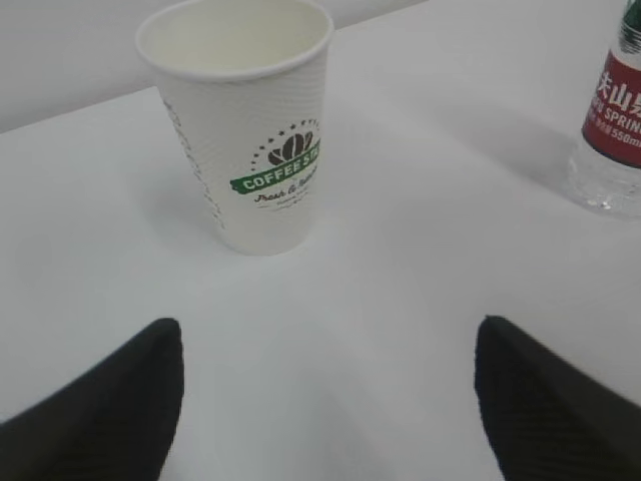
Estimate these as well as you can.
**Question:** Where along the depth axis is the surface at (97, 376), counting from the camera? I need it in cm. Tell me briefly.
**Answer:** The distance between the lens and the surface at (97, 376) is 8.5 cm.

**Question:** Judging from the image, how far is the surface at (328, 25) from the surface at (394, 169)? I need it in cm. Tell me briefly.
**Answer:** A string stretched from the surface at (328, 25) to the surface at (394, 169) would measure 13.8 cm.

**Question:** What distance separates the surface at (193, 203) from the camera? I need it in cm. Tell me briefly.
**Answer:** In this image, the depth of the surface at (193, 203) is roughly 31.9 cm.

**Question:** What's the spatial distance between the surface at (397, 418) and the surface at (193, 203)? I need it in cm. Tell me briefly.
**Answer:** From the surface at (397, 418) to the surface at (193, 203) it is 18.5 cm.

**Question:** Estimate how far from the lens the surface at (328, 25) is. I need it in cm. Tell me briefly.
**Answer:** The surface at (328, 25) sits 21.9 cm from the camera.

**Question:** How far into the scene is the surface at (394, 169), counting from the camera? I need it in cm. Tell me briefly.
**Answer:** The surface at (394, 169) has a depth from the camera of 33.8 cm.

